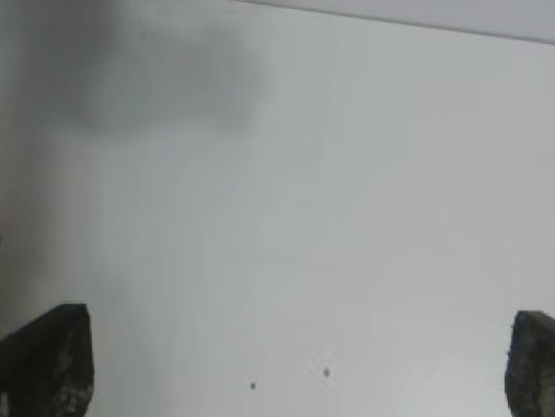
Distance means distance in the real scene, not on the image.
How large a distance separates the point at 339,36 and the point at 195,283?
0.185 meters

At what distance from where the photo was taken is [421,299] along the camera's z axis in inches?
14.21

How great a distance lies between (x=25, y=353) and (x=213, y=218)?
27.4 centimetres

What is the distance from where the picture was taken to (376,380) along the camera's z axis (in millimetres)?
358

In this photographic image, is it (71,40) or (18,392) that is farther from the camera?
(71,40)

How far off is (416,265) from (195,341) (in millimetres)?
148

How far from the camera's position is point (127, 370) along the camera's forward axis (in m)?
0.365

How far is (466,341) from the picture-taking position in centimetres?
35.8

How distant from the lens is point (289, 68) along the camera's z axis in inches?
14.77

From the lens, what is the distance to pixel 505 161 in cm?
36.5

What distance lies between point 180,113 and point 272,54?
7.1 cm

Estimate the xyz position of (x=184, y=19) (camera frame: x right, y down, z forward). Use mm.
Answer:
(-61, -124, 380)

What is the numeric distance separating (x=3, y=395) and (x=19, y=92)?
333 mm

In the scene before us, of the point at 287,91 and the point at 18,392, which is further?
the point at 287,91

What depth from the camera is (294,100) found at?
37.3 centimetres

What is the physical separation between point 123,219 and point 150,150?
1.85 inches

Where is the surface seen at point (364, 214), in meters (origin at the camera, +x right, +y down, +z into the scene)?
(0.056, 0.004, 0.366)

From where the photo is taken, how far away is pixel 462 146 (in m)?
0.367

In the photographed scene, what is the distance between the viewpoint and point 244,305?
1.197ft

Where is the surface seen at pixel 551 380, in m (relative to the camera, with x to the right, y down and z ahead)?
(0.050, 0.031, 0.103)

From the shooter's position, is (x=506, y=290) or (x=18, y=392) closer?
(x=18, y=392)
